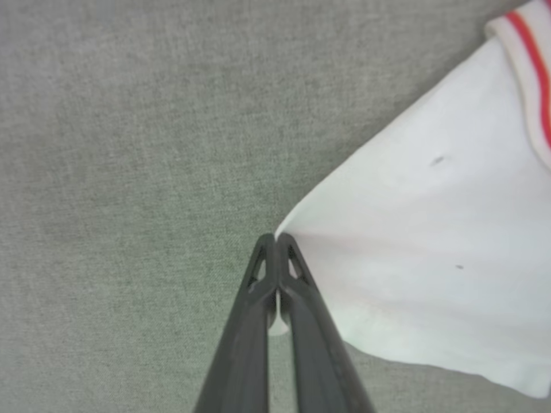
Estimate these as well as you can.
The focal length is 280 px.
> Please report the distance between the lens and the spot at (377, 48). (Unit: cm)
9.8
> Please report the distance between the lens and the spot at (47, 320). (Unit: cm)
14.6
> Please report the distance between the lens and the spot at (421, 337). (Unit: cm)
12.1
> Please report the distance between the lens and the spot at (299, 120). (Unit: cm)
10.7
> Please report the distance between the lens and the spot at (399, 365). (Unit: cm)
12.6
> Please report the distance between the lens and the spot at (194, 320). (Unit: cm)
13.3
